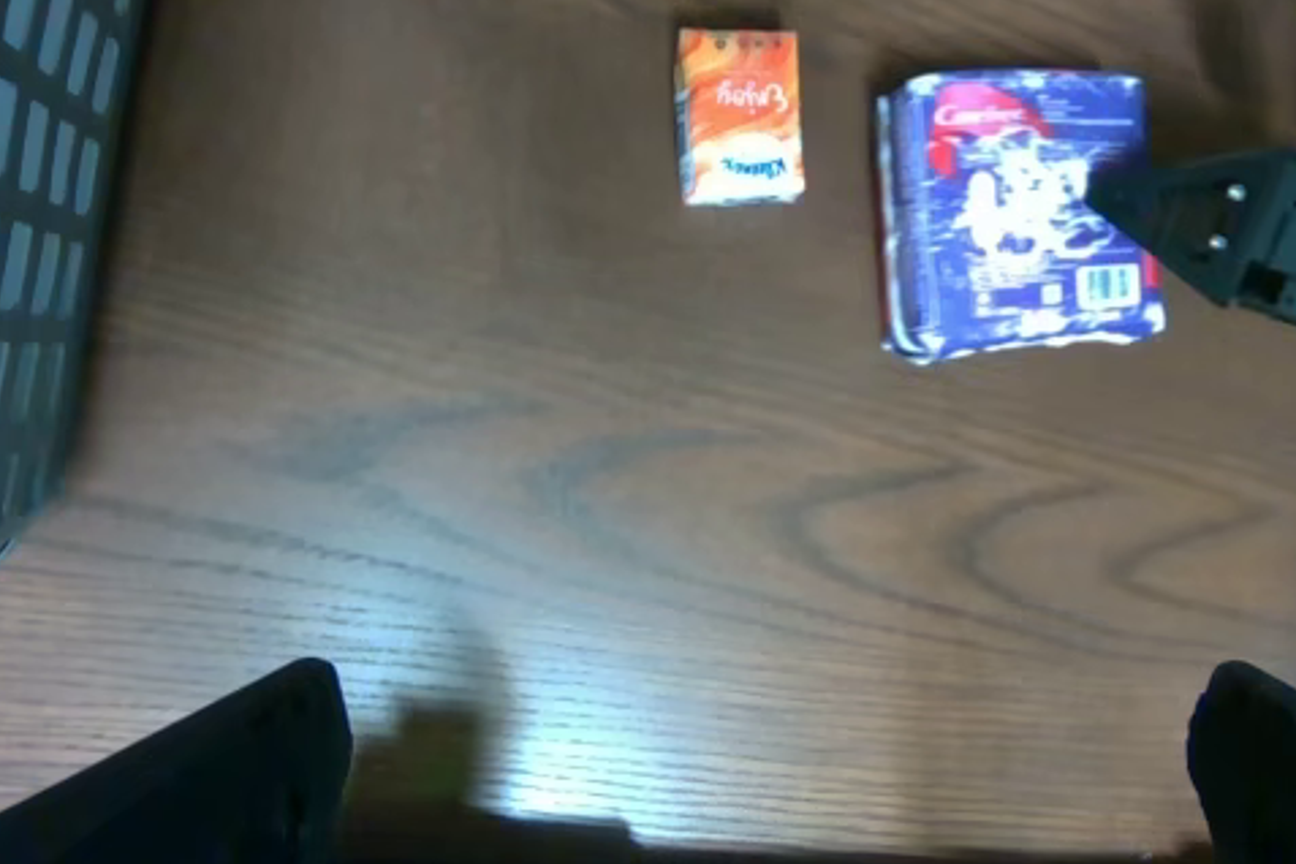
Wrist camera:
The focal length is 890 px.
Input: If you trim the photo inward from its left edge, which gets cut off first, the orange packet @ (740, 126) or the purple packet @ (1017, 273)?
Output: the orange packet
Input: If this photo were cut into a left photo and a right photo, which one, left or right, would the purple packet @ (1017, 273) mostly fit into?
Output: right
